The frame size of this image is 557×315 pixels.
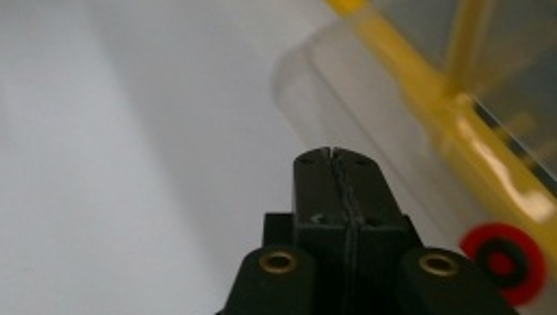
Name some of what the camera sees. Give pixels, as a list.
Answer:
- red ring (501, 259)

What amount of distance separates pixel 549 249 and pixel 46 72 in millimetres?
278

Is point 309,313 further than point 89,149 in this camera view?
No

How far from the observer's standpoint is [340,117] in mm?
231

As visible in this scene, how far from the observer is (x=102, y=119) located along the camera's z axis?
0.853 feet

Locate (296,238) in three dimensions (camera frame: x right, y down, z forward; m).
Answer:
(0.003, 0.014, 0.081)

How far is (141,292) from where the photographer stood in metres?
0.21

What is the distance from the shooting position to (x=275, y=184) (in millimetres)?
223

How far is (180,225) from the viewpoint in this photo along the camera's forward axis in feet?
0.73

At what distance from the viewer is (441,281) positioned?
6.8 cm

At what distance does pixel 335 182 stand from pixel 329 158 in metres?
0.02

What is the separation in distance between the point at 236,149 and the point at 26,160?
0.391 feet

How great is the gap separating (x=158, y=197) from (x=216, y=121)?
0.158ft

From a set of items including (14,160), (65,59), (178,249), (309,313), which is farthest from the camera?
(65,59)

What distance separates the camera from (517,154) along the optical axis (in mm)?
179

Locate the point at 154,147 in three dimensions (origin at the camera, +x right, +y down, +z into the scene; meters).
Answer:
(-0.064, -0.005, 0.245)

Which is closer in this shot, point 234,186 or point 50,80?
point 234,186

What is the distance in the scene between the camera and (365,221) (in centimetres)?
8.2
